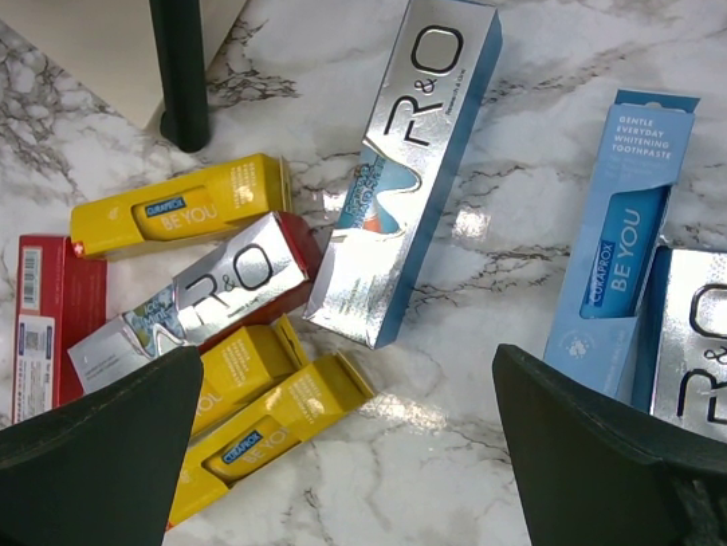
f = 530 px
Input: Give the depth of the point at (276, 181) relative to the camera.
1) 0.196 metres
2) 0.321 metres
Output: 2
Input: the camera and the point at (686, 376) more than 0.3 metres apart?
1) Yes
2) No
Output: 2
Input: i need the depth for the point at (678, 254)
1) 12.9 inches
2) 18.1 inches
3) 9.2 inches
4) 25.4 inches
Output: 3
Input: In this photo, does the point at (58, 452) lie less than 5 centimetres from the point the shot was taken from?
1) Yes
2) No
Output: 2
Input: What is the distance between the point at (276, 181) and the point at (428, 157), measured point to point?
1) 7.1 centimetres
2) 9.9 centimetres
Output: 2
